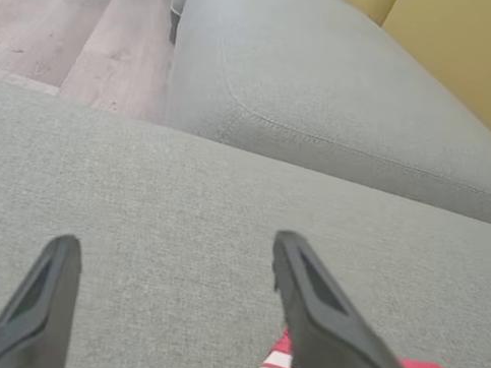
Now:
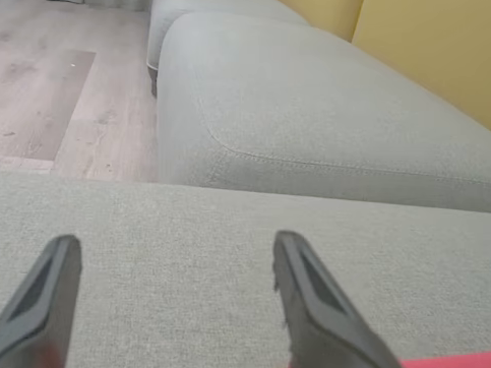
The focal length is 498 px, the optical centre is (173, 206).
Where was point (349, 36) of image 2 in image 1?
[380, 19]
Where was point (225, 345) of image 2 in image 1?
[222, 300]
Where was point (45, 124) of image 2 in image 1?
[56, 48]
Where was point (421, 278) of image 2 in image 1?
[420, 272]
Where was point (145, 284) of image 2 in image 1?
[150, 225]
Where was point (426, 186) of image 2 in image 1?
[430, 185]
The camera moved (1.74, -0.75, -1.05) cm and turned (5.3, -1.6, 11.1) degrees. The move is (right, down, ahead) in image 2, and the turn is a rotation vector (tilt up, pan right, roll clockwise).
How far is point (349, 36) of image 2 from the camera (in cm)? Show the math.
Match in image 1: (380, 19)
Lens distortion: small
Corrected for the turn = (380, 19) rotated by (-5.3, 1.6, -11.1) degrees = (354, 32)
Parallax in x = 354 − 349 = 5 px, too small to triangulate
Estimated depth ≈ 167.8 cm
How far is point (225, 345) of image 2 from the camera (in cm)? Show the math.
Match in image 1: (222, 300)
Lens distortion: small
Corrected for the turn = (222, 300) rotated by (-5.3, 1.6, -11.1) degrees = (259, 336)
Parallax in x = 259 − 225 = 34 px
Pixels from centre = 259 − 173 = 86 px
Depth = (focal length × move right − pixels from centre × move ahead) / parallax = (498 × 1.74 − 86 × (-1.05)) / 34 = (866.52 − (-90.3)) / 34 = 956.82 / 34 = 28.1 cm
